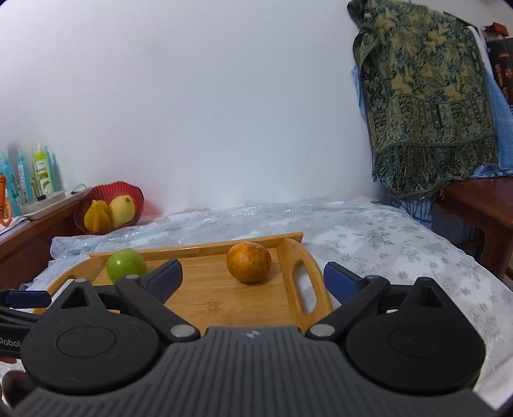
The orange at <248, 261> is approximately 5.2 cm in width.
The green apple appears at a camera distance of 27.6 cm.
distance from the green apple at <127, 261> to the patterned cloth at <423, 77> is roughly 86.3 cm
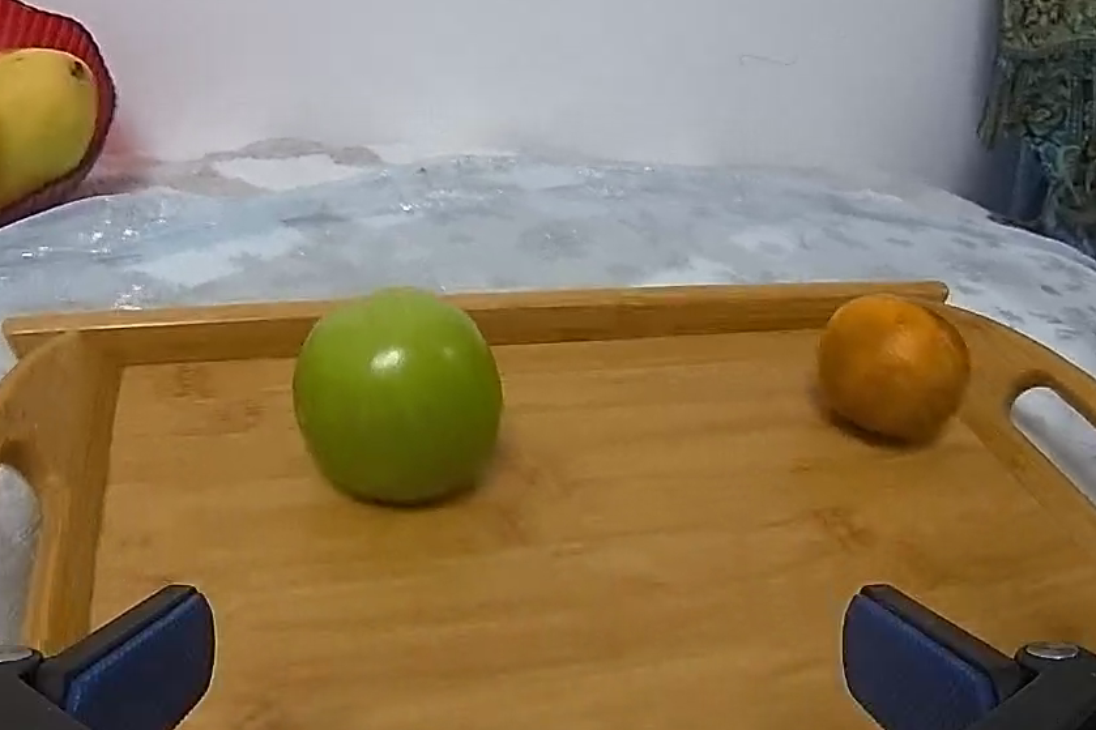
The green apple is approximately 5.7 cm in width.
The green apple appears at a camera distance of 25.5 cm.
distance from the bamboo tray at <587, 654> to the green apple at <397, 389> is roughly 8.4 cm
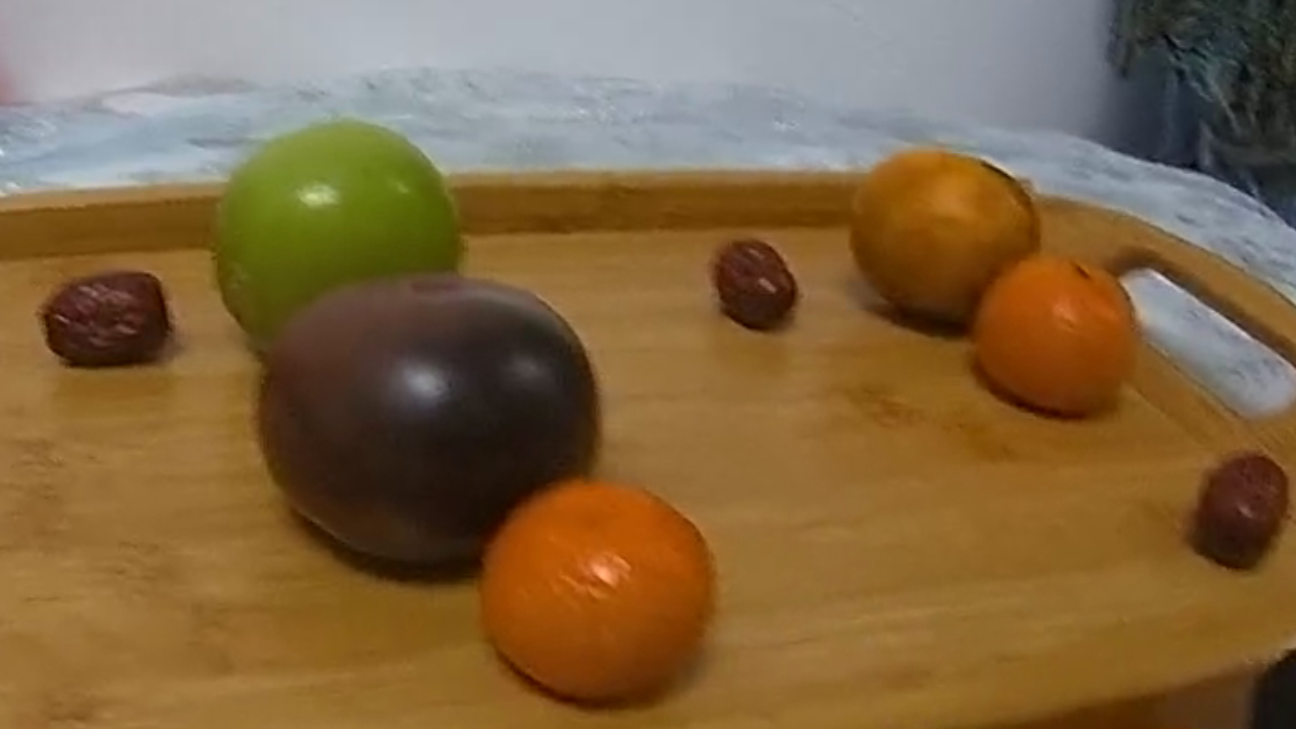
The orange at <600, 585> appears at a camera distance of 21.3 cm.
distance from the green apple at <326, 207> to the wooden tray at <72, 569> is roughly 10.3 cm
